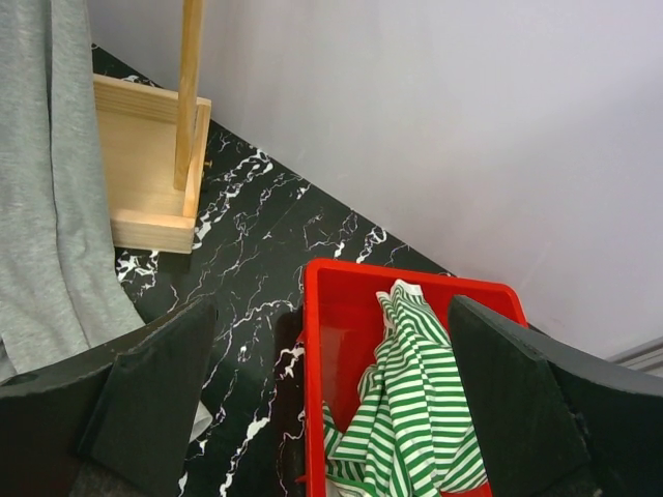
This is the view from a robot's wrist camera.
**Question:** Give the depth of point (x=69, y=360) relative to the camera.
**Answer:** ~88mm

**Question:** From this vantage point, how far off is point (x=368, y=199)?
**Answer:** ~609mm

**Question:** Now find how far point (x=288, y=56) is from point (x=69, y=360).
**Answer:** ~500mm

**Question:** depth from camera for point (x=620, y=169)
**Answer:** ~428mm

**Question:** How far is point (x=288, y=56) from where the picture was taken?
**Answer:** ~508mm

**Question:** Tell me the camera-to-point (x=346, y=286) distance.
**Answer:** ~487mm

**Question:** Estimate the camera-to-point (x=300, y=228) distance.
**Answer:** ~582mm

